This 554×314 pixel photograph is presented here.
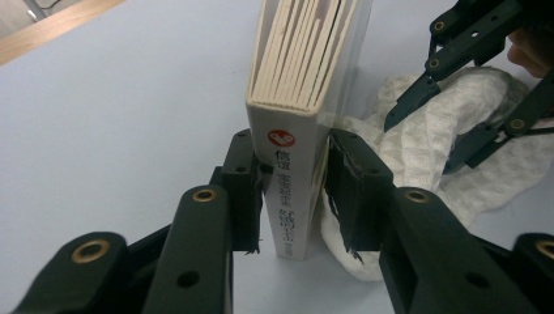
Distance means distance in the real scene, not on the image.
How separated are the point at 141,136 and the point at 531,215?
272 mm

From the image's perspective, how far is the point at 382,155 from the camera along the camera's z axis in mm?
153

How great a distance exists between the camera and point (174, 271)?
5.1 cm

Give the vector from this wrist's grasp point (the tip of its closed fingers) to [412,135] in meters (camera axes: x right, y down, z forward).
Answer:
(0.061, -0.019, 0.035)

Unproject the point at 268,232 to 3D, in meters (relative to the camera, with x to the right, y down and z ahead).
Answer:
(-0.005, 0.046, 0.176)

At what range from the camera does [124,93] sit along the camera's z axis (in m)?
0.250

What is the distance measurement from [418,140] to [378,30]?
0.589 ft

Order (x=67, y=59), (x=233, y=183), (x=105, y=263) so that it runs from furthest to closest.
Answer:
(x=67, y=59) → (x=233, y=183) → (x=105, y=263)

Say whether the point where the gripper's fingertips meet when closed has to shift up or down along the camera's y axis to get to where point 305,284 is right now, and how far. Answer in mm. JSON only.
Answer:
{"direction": "down", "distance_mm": 64}

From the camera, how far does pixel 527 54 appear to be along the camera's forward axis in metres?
0.171

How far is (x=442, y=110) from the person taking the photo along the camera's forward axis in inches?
5.86

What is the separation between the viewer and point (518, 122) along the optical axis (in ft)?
0.467

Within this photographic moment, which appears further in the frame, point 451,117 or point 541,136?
point 541,136

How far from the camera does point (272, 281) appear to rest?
16.1cm

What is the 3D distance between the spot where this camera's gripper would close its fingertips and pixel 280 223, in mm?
21

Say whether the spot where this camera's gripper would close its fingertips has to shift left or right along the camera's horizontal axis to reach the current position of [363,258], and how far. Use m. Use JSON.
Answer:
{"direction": "right", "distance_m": 0.032}

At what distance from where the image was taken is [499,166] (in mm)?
176

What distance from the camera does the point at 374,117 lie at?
8.15 inches

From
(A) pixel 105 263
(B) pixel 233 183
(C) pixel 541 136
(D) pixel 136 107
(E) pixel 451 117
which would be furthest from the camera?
(D) pixel 136 107

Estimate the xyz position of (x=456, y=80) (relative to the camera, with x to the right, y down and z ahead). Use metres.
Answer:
(0.106, -0.045, 0.166)

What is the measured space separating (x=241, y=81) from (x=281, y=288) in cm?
17.1

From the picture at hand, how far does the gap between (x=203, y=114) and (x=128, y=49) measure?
0.128m

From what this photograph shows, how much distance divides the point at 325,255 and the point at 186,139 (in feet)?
0.436

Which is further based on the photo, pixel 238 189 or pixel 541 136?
pixel 541 136

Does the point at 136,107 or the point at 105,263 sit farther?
the point at 136,107

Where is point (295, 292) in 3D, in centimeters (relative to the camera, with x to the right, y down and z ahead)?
(1.0, 7.5, 15.7)

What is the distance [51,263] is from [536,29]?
229mm
